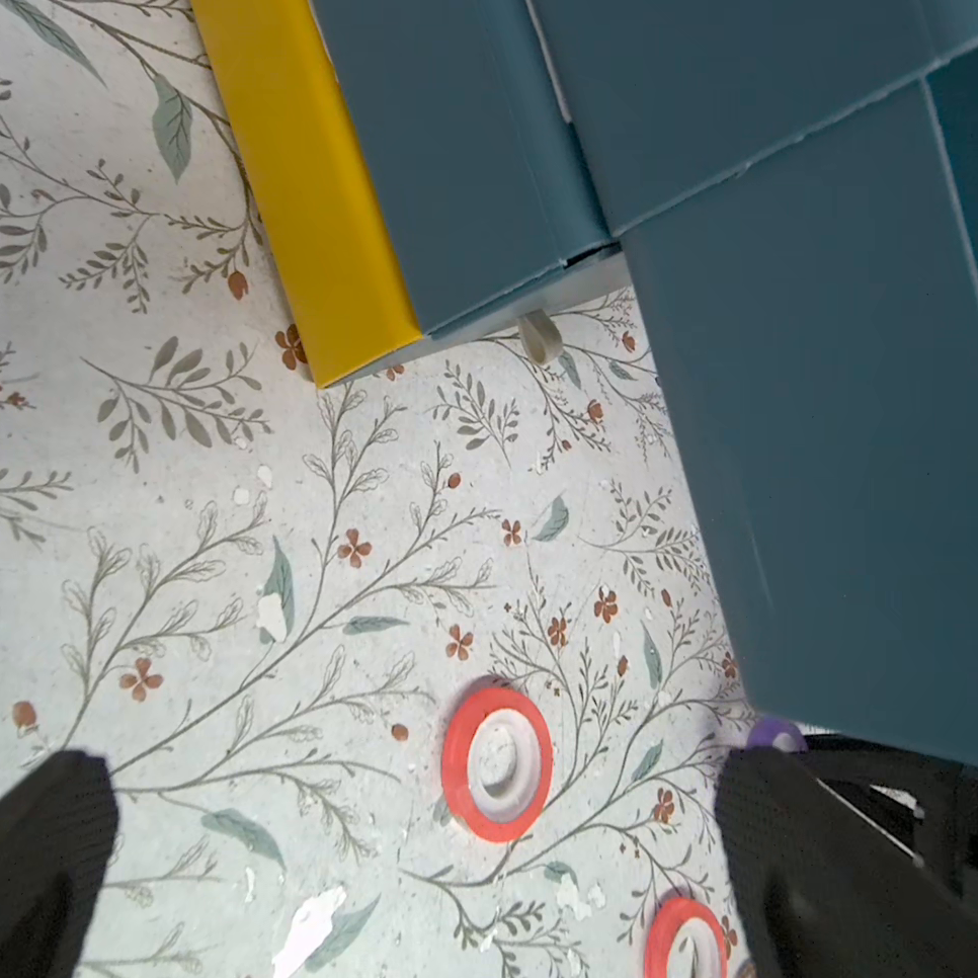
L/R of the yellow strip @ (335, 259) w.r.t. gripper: left
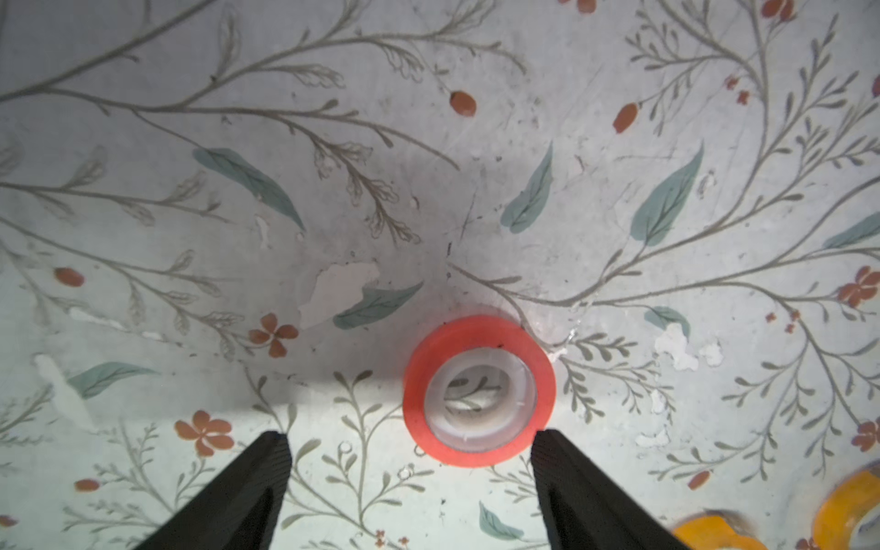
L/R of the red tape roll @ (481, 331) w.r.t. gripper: right
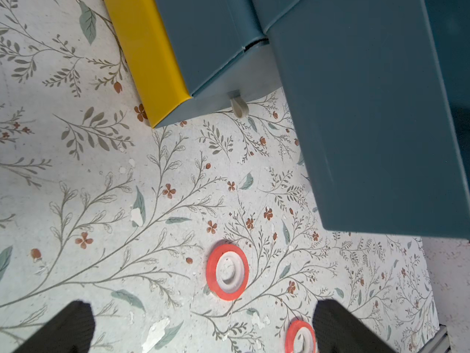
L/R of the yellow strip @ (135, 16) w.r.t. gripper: left
